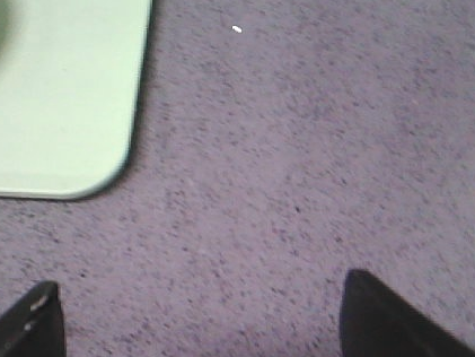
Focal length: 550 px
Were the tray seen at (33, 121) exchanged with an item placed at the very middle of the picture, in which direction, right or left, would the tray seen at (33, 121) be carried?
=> right
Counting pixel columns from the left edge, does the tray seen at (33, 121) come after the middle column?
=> no
